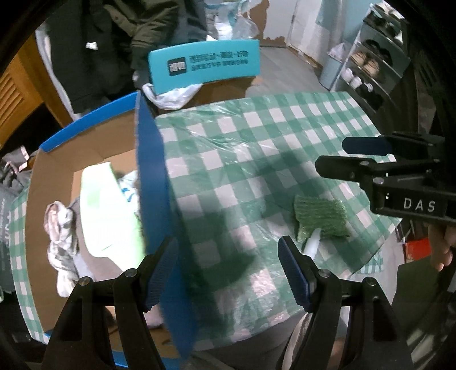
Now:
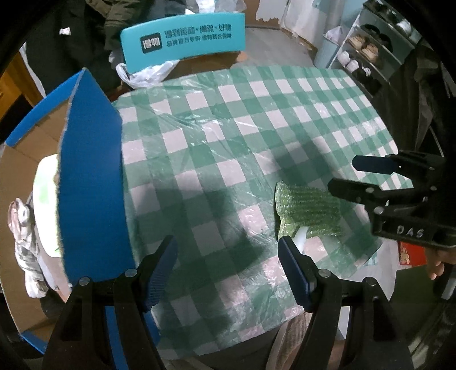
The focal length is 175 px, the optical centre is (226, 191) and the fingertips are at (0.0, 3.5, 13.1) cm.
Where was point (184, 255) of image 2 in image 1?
[223, 254]
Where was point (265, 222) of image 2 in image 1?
[287, 226]
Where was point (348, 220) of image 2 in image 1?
[353, 224]
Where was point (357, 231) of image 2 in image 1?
[361, 233]
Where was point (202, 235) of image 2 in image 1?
[238, 237]
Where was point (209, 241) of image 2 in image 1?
[243, 242]
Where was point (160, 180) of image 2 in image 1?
[202, 192]
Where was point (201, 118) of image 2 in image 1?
[232, 141]
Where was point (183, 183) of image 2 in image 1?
[221, 195]
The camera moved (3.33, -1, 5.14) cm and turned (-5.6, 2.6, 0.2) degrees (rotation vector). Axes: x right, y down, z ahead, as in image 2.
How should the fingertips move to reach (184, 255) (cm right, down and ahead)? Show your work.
In image 1: (223, 254)
Lens distortion: too large to triangulate
Depth ≈ 18.2 cm
Right of the camera ≈ -4.7 cm
Down from the camera ≈ 7.1 cm
From the fingertips = (right, down, depth) − fingertips = (-4.7, 7.1, 18.2) − (0.0, 3.5, 13.1) = (-4.7, 3.6, 5.1) cm
Between the fingers? no
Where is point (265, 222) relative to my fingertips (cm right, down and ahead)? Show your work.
In image 1: (287, 226)
Lens distortion: too large to triangulate
Depth ≈ 21.3 cm
Right of the camera ≈ 4.9 cm
Down from the camera ≈ 3.9 cm
From the fingertips = (right, down, depth) − fingertips = (4.9, 3.9, 21.3) − (0.0, 3.5, 13.1) = (4.9, 0.4, 8.2) cm
Between the fingers? no
